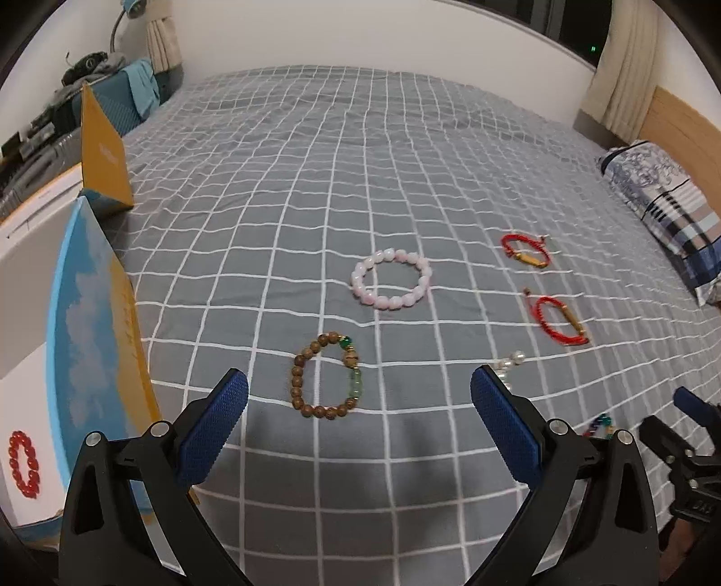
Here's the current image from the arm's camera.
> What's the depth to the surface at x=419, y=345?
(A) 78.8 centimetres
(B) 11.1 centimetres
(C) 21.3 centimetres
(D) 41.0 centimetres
C
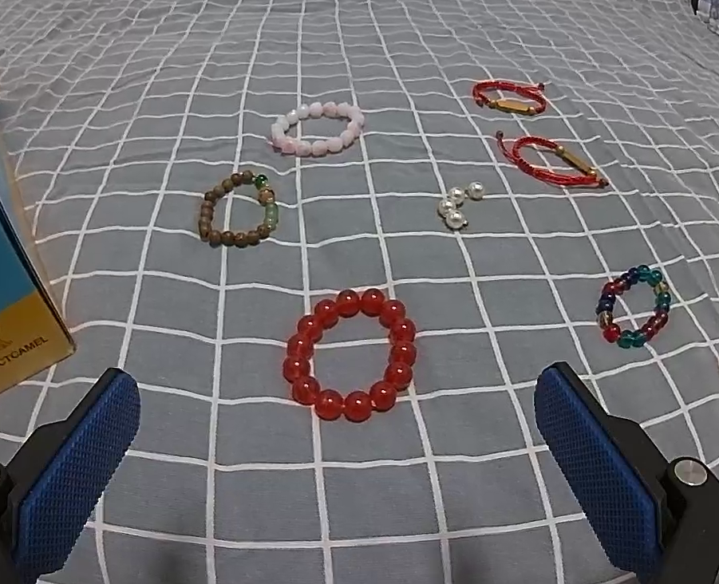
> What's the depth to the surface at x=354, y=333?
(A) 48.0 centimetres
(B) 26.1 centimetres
B
